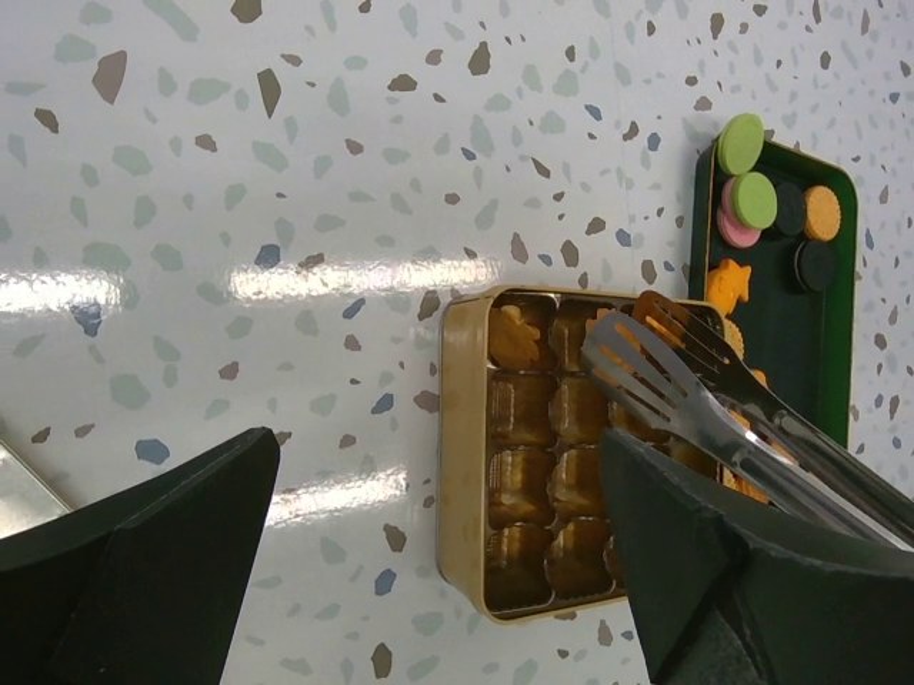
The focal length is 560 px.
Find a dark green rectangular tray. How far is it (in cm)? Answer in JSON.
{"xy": [797, 334], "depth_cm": 48.0}
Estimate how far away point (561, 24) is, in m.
0.383
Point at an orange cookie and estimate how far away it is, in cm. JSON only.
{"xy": [823, 210], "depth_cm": 47.6}
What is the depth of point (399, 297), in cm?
32.9
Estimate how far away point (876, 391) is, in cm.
53.2
